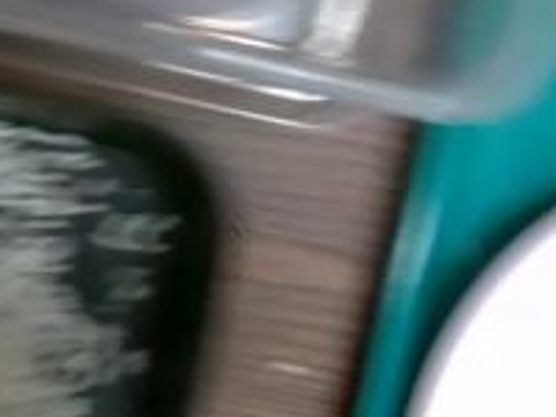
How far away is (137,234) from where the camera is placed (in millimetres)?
243

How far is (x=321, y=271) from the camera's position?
10.07 inches

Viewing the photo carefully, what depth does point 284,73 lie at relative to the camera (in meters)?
0.242

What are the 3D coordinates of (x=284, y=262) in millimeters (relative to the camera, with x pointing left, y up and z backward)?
(-3, -15, -253)

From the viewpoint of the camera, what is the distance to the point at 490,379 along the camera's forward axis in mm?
263

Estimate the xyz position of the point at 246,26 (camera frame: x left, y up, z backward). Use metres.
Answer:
(0.007, 0.047, -0.238)

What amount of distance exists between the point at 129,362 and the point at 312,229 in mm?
61

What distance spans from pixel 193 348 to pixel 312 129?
0.223 ft

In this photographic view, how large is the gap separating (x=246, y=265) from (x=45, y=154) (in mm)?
58

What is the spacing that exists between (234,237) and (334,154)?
0.117 ft

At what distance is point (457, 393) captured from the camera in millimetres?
258

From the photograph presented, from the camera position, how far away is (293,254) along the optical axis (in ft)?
0.831

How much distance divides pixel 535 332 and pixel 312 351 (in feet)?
0.222

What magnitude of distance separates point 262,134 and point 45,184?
5.6cm

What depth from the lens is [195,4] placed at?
0.236 meters

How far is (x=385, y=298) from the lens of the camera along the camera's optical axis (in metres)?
0.258

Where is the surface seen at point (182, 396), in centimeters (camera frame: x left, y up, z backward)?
(2.5, -5.1, -25.1)

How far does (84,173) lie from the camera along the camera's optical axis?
9.39 inches
